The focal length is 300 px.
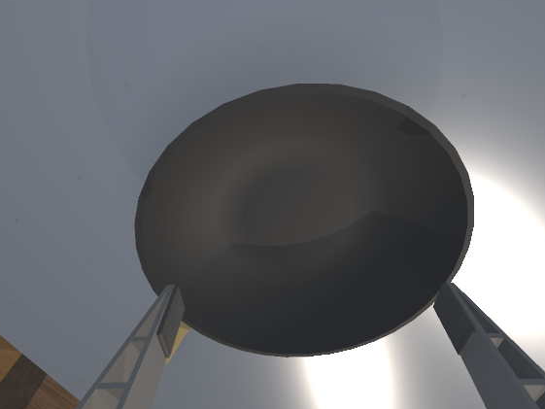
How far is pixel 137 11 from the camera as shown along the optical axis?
0.418 feet

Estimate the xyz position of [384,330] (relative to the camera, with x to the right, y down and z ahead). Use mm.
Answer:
(65, 74, 173)

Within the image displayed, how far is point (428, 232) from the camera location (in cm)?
15.6

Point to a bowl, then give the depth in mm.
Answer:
[305, 220], 174 mm

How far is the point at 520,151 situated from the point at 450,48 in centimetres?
7.1

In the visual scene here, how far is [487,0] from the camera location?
125mm

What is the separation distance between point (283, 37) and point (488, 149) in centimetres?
12.0

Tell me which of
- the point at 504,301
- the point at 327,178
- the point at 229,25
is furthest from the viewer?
the point at 504,301

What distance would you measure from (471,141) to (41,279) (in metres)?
0.27

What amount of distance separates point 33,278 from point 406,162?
23.7 cm

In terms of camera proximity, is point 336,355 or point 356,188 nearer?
point 356,188

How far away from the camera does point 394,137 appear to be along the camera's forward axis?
131 millimetres

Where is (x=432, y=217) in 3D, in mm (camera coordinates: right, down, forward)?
(81, 6, 150)

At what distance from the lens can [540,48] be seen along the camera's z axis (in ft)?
0.44

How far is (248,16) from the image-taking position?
5.04 inches

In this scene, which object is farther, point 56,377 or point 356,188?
point 56,377

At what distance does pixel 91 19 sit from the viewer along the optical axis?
129mm

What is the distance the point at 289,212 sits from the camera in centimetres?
17.2
